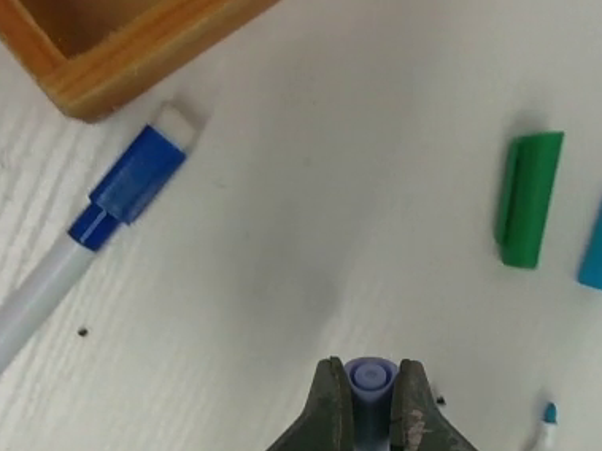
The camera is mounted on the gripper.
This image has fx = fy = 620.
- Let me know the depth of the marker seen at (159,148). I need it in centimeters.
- 14.9 centimeters
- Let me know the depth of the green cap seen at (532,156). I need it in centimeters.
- 18.1 centimeters
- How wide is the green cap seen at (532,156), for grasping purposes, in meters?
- 0.014 meters
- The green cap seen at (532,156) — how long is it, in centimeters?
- 3.9 centimeters
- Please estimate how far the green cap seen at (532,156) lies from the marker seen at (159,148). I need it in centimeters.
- 10.3 centimeters
